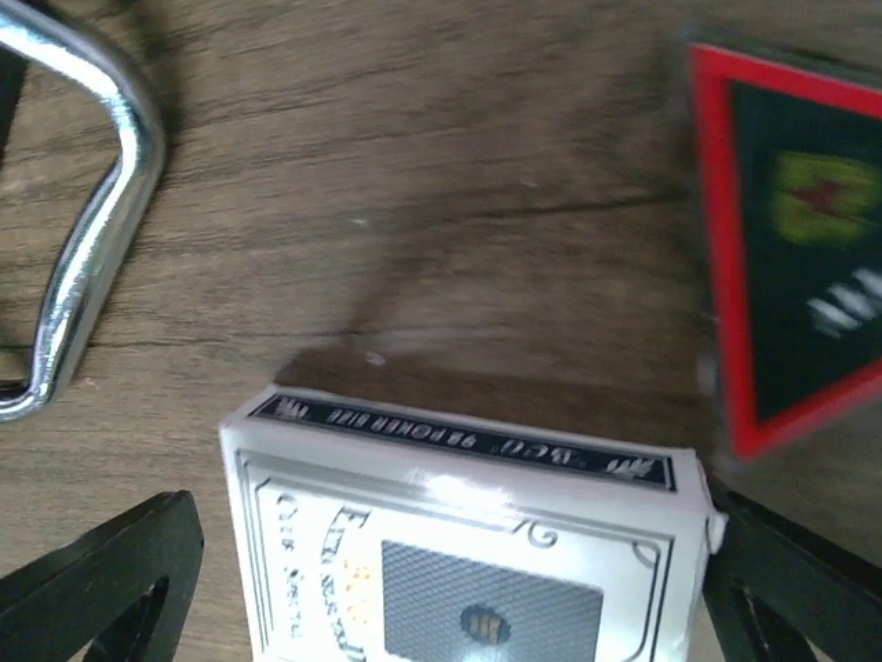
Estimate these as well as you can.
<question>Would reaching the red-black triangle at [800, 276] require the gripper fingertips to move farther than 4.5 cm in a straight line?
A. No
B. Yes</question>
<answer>B</answer>
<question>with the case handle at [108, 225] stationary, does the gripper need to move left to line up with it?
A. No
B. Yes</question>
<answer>B</answer>
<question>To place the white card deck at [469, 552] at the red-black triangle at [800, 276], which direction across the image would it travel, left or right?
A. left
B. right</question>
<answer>B</answer>
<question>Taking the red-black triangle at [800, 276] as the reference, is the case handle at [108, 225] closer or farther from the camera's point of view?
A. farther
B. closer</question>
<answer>A</answer>
